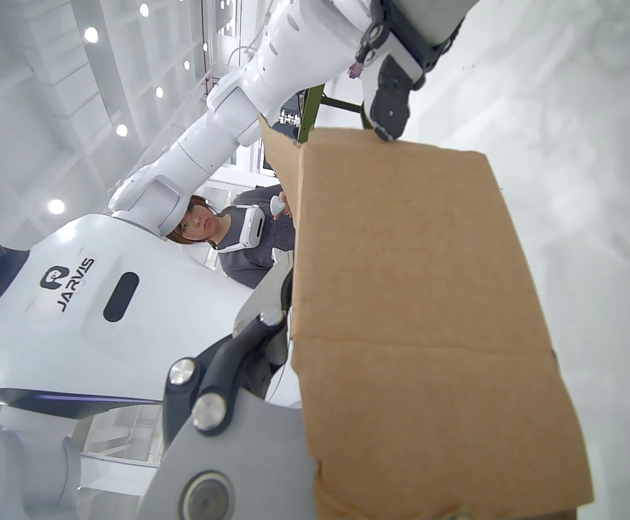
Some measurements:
(1) Find the depth of the carton near (419, 295).
(A) 0.066 m (B) 0.132 m (C) 0.033 m (D) 0.016 m
Solution: A
(2) What depth does the camera see point (535, 62) at?
(A) 0.415 m (B) 0.220 m (C) 0.116 m (D) 0.783 m
Solution: B
(3) At what distance from the camera does point (103, 55) appear?
(A) 3.424 m (B) 2.185 m
Solution: A
(4) Point (167, 469) vs point (109, 231), which is nearer the lens?
(A) point (109, 231) (B) point (167, 469)
Solution: B
(5) What distance is there between point (167, 469) and the carton near (419, 295)?
(A) 0.110 m (B) 0.076 m
Solution: B
